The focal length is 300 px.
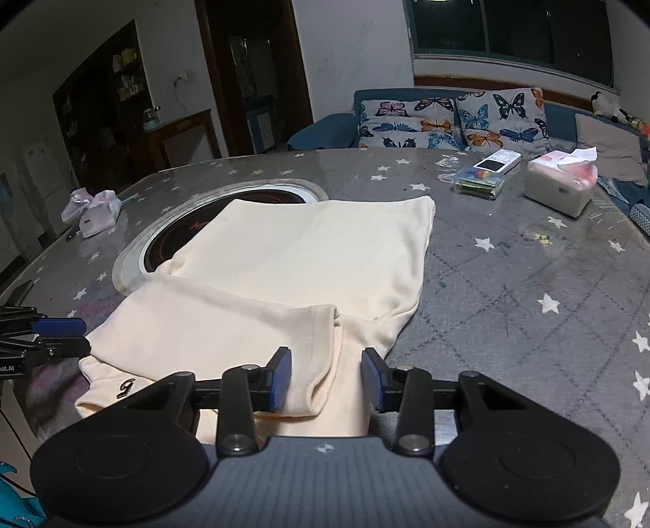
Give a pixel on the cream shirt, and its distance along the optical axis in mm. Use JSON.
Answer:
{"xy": [301, 264], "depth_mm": 275}

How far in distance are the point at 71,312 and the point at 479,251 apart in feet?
1.569

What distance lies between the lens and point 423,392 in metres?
0.079

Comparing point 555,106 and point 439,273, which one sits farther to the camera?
point 555,106

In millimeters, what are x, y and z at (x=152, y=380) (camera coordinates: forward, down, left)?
(177, 69, 119)

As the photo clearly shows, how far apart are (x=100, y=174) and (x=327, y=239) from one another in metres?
4.155

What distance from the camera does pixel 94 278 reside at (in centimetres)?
34.3

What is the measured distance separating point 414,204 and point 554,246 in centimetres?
16.4

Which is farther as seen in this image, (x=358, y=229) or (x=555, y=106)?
(x=555, y=106)

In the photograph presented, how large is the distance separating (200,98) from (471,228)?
109.50 inches

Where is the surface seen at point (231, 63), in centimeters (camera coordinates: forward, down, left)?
(213.3, -197.9, 84.8)

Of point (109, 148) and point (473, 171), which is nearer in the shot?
point (473, 171)

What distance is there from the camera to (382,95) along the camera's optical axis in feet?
5.599

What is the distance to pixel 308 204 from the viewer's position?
381 millimetres

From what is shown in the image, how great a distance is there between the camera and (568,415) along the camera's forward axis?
123mm

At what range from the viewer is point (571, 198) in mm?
273

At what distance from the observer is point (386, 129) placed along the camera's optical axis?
163.4 cm

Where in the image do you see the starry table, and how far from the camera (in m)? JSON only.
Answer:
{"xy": [508, 284], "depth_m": 0.218}

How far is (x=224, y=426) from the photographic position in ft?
0.198
